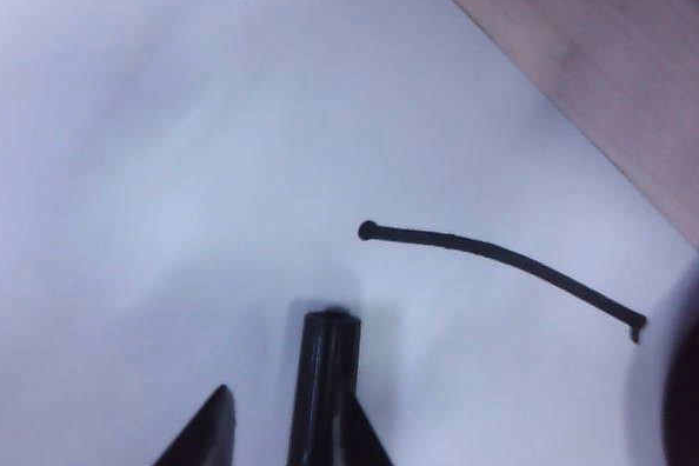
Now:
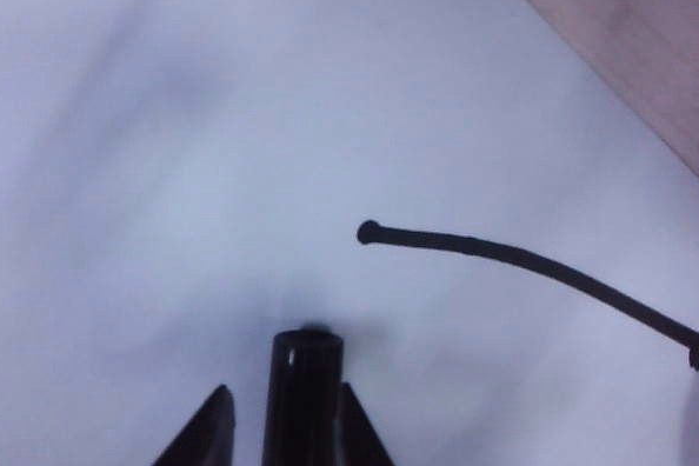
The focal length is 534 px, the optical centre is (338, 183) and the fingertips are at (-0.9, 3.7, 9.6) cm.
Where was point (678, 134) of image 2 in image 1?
[617, 150]
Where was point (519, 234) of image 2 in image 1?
[490, 231]
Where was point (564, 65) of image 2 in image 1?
[523, 93]
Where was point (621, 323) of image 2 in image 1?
[575, 306]
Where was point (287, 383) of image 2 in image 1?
[314, 362]
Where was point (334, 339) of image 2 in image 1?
[353, 320]
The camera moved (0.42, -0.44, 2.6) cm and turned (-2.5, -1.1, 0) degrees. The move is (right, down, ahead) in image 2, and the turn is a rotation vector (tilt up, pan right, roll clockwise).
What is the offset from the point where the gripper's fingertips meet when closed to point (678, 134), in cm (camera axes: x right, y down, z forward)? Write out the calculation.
Same point in image 1: (617, 150)
Lens distortion: small
With the camera's turn undone = (617, 150) rotated by (2.5, 1.1, 0) degrees = (631, 126)
Parallax in x = 631 - 678 = -47 px
Pixels from centre = 631 - 338 = 293 px
Depth = (focal length × move right - pixels from centre × move ahead) / parallax = (534 × 0.42 - 293 × 2.6) / (-47) = (224.28 - 761.8) / (-47) = -537.52 / (-47) = 11.4 cm
Right of the camera = (x - centre x) × depth / focal length = (678 - 338) × 11.4 / 534 = 7.3 cm
Down from the camera = (y - centre y) × depth / focal length = (134 - 183) × 11.4 / 534 = -1.0 cm
Offset = (right, down, depth) - fingertips = (7.3, -1.0, 11.4) - (-0.9, 3.7, 9.6) = (8.2, -4.7, 1.8) cm
Would closing now pinch that exact spot? no
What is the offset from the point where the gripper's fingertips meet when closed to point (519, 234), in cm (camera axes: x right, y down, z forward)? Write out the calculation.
Same point in image 1: (490, 231)
Lens distortion: small
With the camera's turn undone = (490, 231) rotated by (2.5, 1.1, 0) degrees = (501, 208)
Parallax in y = 208 - 234 = -26 px
Pixels from centre = 208 - 183 = 25 px
Depth = (focal length × move down - pixels from centre × move ahead) / parallax = (534 × (-0.44) - 25 × 2.6) / (-26) = (-234.96 - 65) / (-26) = -299.96 / (-26) = 11.5 cm
Right of the camera = (x - centre x) × depth / focal length = (519 - 338) × 11.5 / 534 = 3.9 cm
Down from the camera = (y - centre y) × depth / focal length = (234 - 183) × 11.5 / 534 = 1.1 cm
Offset = (right, down, depth) - fingertips = (3.9, 1.1, 11.5) - (-0.9, 3.7, 9.6) = (4.8, -2.6, 1.9) cm
Would closing now pinch that exact spot? no
